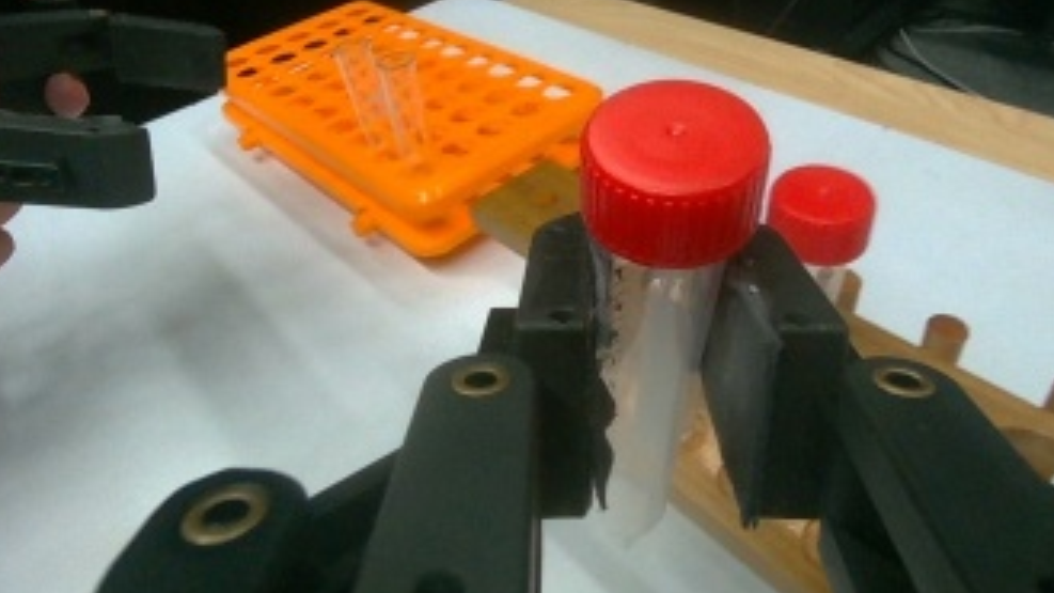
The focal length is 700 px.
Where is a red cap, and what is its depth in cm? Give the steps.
Position in the image: (674, 149)
Edge pixels: (674, 81), (674, 267)
Span in pixels = 267 − 81 = 186 px
Real span ≈ 2.0 cm
Distance from the camera = focal length × real span / span in pixels = 700 × 2.0 / 186 = 7.5 cm
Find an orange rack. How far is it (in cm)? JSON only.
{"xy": [504, 104], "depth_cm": 35.6}
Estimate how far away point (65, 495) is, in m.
0.257
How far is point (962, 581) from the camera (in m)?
0.045
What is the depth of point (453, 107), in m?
0.358
